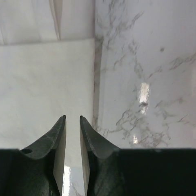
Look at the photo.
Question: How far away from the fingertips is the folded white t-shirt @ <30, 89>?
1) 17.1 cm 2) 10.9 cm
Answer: 1) 17.1 cm

